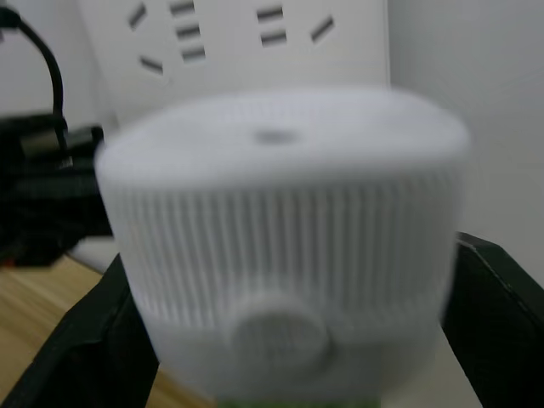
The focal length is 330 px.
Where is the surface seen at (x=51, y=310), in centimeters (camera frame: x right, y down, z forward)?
(-23.1, 11.0, 34.4)

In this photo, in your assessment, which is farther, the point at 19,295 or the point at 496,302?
the point at 19,295

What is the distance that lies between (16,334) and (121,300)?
358 millimetres

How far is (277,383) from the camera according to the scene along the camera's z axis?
0.061 meters

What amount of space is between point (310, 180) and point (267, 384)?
0.126 feet

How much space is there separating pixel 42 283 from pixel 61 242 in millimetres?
327

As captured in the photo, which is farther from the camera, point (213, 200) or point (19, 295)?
point (19, 295)

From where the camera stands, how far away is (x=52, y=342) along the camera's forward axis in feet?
0.188

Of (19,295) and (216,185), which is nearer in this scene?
(216,185)

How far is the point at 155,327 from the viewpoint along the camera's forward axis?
63 mm

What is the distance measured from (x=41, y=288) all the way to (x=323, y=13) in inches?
16.06

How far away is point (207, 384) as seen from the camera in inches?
2.46

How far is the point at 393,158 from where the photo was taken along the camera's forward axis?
0.058 metres

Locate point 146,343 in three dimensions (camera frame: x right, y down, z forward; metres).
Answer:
(-0.026, 0.029, 0.068)

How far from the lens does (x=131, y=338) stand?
64 mm

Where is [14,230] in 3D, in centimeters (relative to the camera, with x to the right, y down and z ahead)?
(-8.8, 0.9, 11.2)

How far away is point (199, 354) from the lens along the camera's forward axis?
0.061 meters

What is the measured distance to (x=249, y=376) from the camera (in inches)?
2.38

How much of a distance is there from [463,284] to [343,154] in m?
0.042

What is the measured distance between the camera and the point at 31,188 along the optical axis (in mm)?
109
